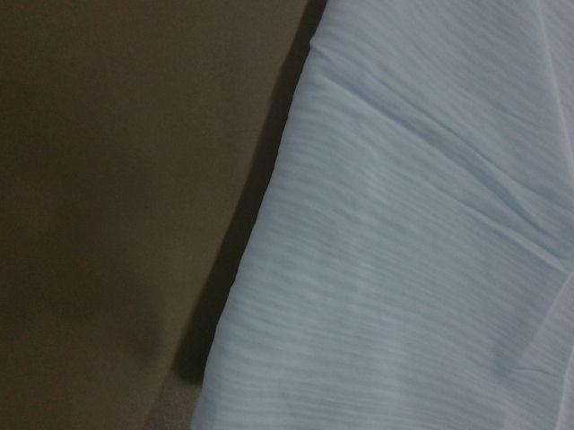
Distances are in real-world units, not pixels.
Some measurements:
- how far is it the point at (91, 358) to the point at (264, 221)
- about 8.5cm
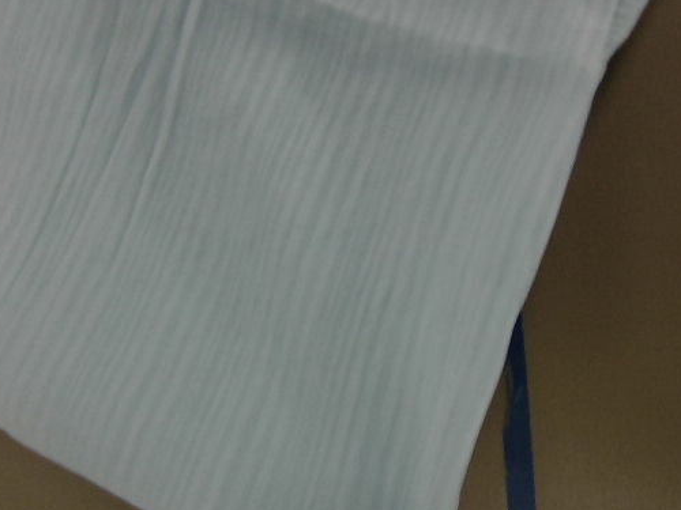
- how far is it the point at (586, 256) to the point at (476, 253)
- about 3.7cm
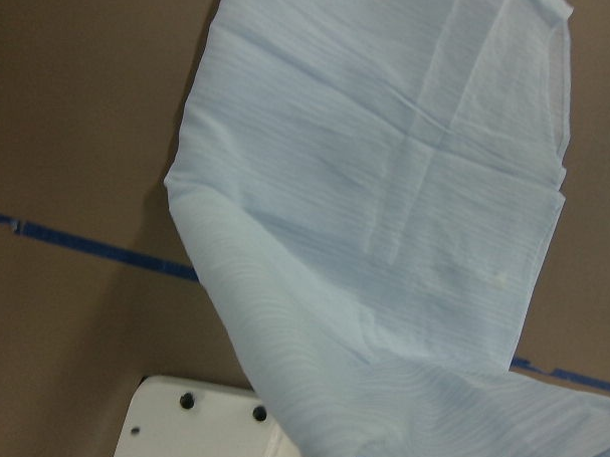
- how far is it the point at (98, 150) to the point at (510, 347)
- about 41.0cm
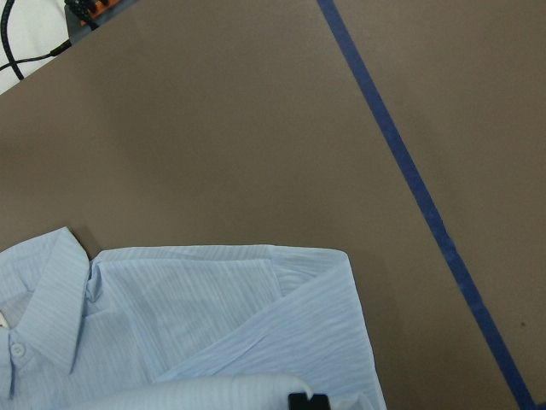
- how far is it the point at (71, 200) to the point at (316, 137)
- about 21.5cm
